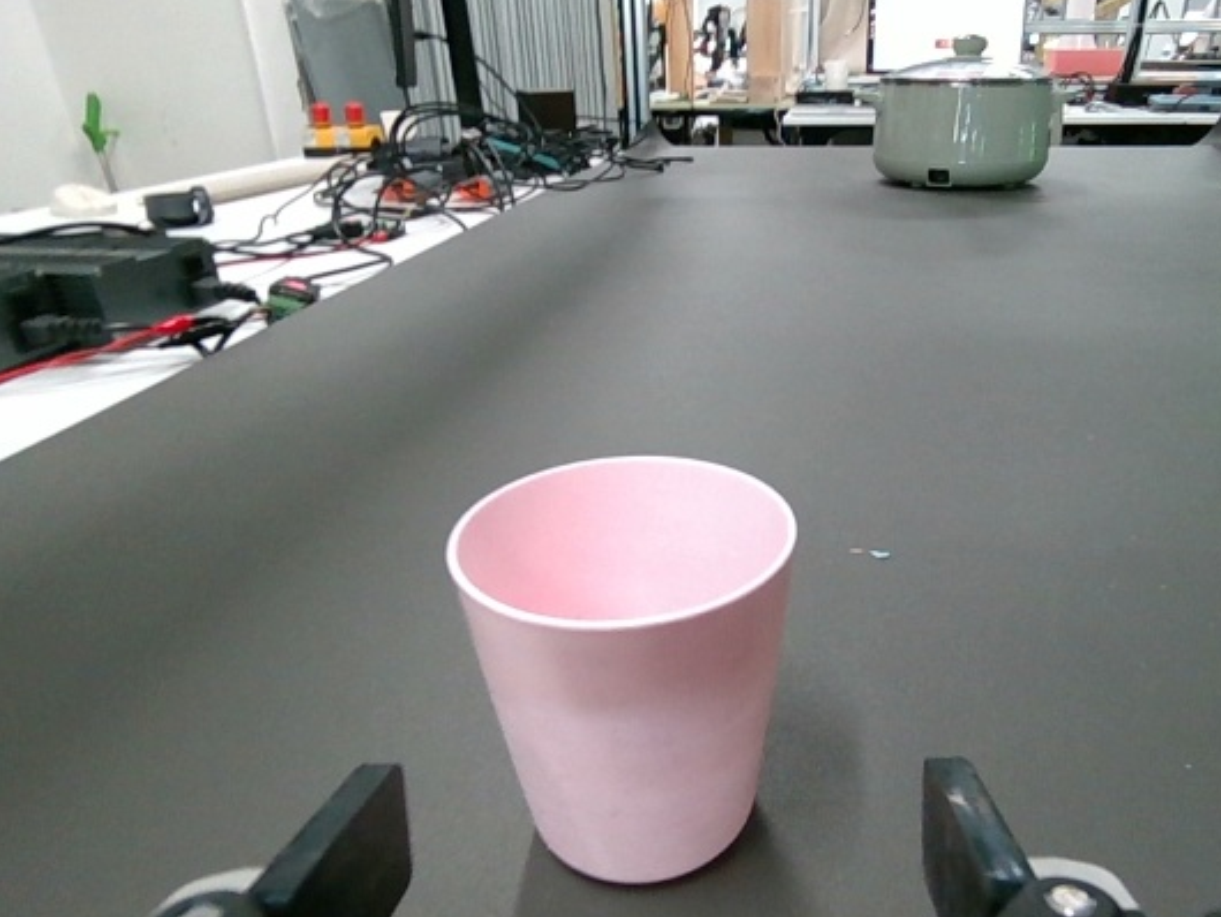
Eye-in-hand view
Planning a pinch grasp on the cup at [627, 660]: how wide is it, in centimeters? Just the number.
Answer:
6.5
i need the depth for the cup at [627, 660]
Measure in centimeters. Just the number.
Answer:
16.6
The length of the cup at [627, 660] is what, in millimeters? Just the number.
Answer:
99
